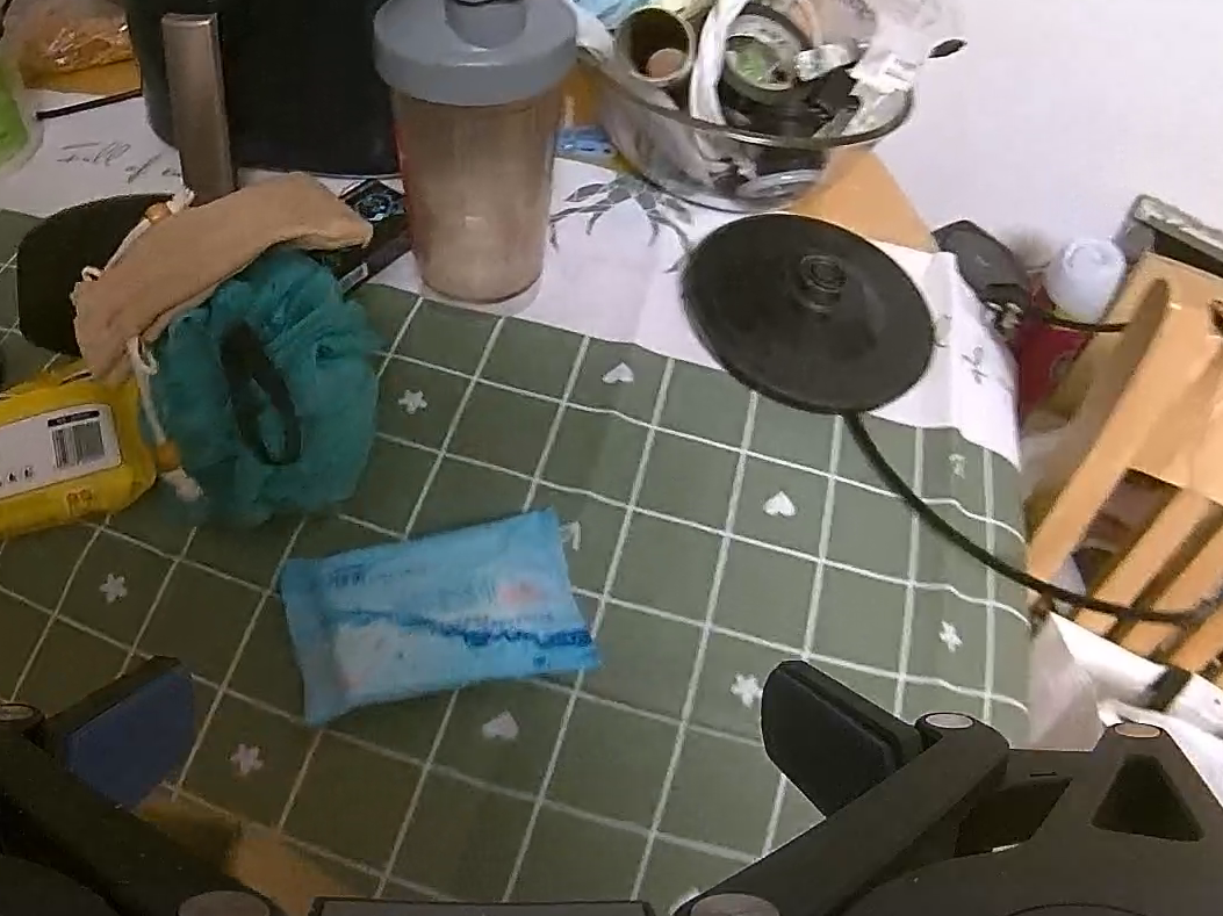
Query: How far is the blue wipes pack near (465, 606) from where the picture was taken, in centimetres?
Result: 35.1 centimetres from the camera.
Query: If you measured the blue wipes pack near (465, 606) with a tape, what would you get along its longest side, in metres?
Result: around 0.119 metres
